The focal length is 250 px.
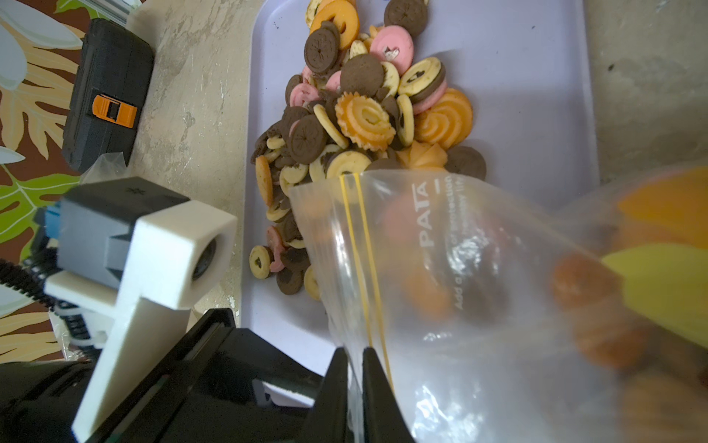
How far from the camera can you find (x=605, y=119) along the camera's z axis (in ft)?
0.428

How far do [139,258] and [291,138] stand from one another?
0.114 m

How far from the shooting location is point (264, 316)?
0.810ft

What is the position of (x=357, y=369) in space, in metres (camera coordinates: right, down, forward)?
(0.002, 0.051, 0.091)

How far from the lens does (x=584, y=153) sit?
0.420 feet

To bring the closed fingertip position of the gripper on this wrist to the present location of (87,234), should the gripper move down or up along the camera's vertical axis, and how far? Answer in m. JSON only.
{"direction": "up", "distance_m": 0.047}

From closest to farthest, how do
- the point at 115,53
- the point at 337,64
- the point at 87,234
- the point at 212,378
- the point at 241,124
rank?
the point at 87,234
the point at 212,378
the point at 337,64
the point at 241,124
the point at 115,53

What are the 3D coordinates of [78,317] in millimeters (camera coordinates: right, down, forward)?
(-111, 37, 101)

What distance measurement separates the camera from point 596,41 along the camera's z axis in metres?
0.135

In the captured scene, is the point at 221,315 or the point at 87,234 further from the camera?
the point at 221,315

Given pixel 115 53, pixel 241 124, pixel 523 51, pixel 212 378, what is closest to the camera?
pixel 212 378

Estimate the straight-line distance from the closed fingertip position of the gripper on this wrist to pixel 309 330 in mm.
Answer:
133

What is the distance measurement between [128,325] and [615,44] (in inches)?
9.85

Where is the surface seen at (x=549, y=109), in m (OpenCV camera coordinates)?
(0.112, -0.059, 0.140)

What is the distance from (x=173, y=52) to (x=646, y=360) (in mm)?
609

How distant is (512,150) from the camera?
14.8 centimetres

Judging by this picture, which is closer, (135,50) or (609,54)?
(609,54)

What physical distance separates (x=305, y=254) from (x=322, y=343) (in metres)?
0.071

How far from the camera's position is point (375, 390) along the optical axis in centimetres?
7.2

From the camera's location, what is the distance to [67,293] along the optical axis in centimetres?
8.4

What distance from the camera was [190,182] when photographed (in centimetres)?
34.6

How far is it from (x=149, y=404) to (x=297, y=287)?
0.125 m

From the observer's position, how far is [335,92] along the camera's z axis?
183 millimetres

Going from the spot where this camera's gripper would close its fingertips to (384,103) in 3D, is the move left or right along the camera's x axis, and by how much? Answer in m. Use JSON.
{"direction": "right", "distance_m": 0.020}

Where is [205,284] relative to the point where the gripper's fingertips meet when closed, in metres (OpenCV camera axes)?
(-0.057, -0.028, 0.000)

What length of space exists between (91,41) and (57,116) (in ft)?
0.713
